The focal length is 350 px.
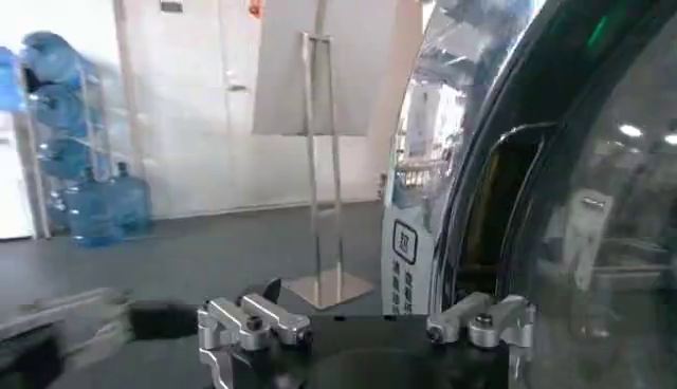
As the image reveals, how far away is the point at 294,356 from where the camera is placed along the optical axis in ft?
0.405

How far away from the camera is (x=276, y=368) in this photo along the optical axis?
118mm

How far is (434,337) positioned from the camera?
0.131m
